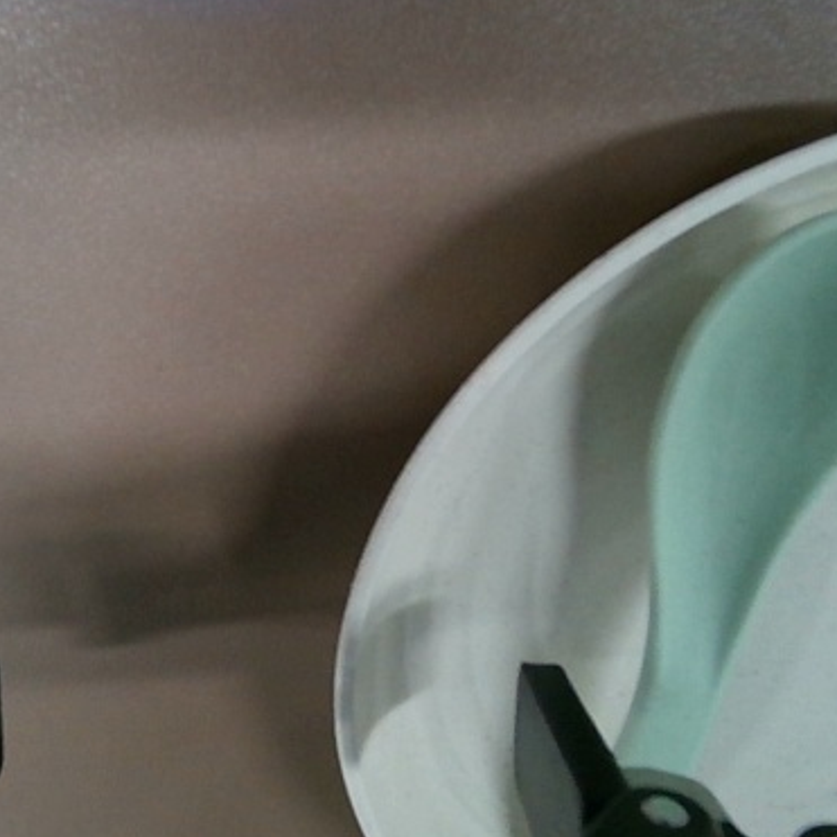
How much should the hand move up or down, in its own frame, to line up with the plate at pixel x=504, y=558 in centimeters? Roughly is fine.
up: 3 cm

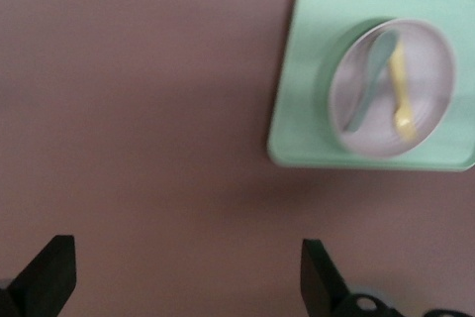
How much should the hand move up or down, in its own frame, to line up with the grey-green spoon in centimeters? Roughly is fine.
up: 11 cm

